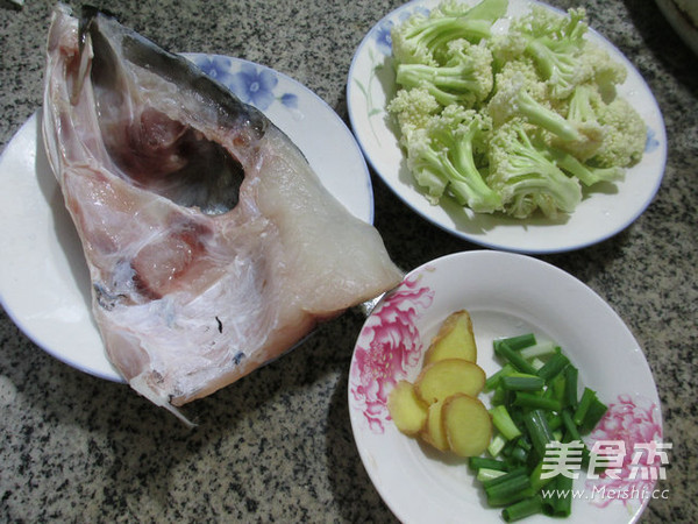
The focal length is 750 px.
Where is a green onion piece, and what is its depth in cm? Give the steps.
Location: (536, 402)
Edge pixels: (514, 397), (561, 406)
Size in the image = √((561 − 514)² + (406 − 397)²) = 48 px
Real size ≈ 2.8 cm
Distance = focal length × real size ÷ size in the image = 750 × 2.8 ÷ 48 = 43.8 cm
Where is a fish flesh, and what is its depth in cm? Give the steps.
Location: (193, 214)
Edge pixels: (54, 12), (287, 347)
Size in the image = √((287 − 54)² + (347 − 12)²) = 408 px
Real size ≈ 24.2 cm
Distance = focal length × real size ÷ size in the image = 750 × 24.2 ÷ 408 = 44.5 cm
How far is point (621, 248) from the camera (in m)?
0.55
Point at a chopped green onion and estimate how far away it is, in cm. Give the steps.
Location: (538, 430)
Edge pixels: (533, 410), (543, 455)
Size in the image = √((543 − 533)² + (455 − 410)²) = 46 px
Real size ≈ 2.7 cm
Distance = focal length × real size ÷ size in the image = 750 × 2.7 ÷ 46 = 44.0 cm
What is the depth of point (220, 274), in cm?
44.3
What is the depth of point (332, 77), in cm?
58.1
